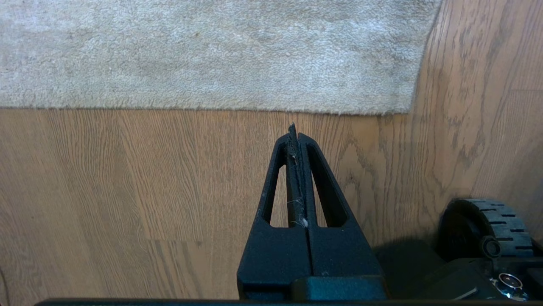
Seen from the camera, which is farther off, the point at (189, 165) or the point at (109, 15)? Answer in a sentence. The point at (189, 165) is further.
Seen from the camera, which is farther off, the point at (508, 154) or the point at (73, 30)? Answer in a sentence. The point at (508, 154) is further.
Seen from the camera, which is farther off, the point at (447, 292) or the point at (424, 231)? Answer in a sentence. The point at (424, 231) is further.
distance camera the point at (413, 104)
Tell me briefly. Around 17.5 in.
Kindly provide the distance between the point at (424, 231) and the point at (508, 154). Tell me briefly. Best guess: 7.9 in.
